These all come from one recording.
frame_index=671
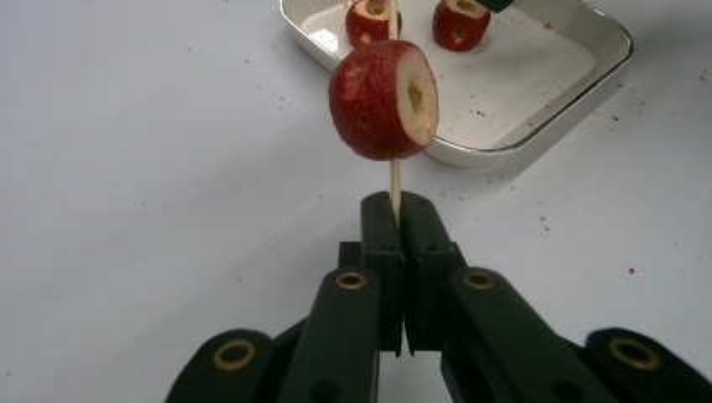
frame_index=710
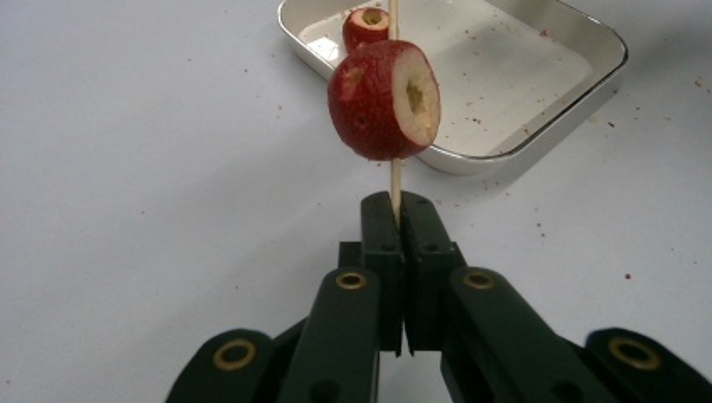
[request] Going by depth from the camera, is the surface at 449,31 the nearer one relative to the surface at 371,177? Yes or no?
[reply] no
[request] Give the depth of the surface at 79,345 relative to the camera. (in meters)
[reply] roughly 0.113 metres
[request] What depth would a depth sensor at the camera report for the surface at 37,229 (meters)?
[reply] roughly 0.135 metres
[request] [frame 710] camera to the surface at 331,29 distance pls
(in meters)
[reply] roughly 0.213 metres
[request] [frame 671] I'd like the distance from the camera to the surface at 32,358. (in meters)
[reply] roughly 0.108 metres
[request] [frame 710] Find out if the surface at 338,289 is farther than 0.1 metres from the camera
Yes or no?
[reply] no
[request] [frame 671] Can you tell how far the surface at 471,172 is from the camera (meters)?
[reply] roughly 0.159 metres
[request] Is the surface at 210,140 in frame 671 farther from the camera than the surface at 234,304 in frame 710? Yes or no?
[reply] yes
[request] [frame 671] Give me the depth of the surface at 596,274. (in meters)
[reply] roughly 0.136 metres
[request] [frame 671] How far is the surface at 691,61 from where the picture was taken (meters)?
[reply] roughly 0.218 metres
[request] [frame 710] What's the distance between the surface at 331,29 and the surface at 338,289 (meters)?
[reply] roughly 0.188 metres
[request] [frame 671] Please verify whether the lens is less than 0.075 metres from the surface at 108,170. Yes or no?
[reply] no
